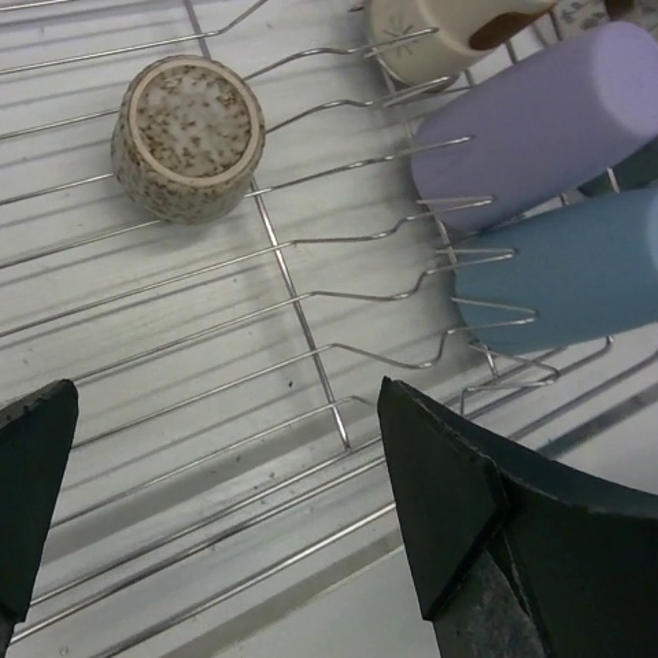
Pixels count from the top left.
- would the speckled beige cup at (191, 136) be more than 40 mm across
- yes
- Distance between the light blue cup at (580, 266) and the lavender cup at (546, 122) please
- Straight line: 67 mm.
- Checking: how far is the speckled beige cup at (191, 136) from my camera right now?
- Roughly 236 mm from the viewpoint.
